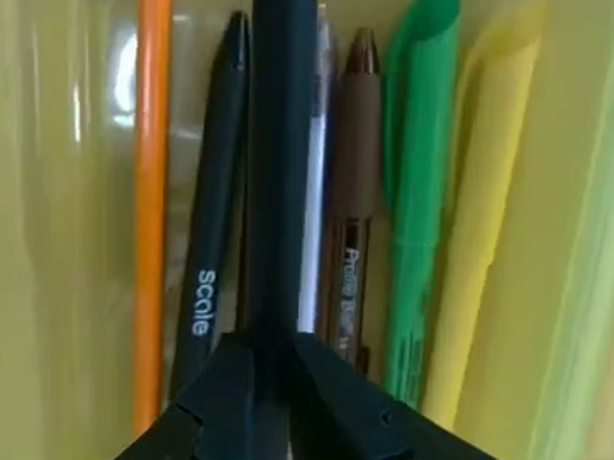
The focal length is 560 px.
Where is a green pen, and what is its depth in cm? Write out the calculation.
Pixel: (421, 58)
Endpoints: (384, 189), (444, 194)
Span in the image = √((444 - 384)² + (194 - 189)²) = 60 px
Actual span ≈ 1.4 cm
Distance = focal length × actual span / span in the image = 560 × 1.4 / 60 = 13.1 cm
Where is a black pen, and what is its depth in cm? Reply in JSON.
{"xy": [228, 85], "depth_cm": 13.6}
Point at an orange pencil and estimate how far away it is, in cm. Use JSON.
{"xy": [153, 28], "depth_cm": 13.5}
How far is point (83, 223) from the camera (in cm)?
15.4
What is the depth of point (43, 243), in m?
0.156
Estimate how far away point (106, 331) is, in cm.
16.2
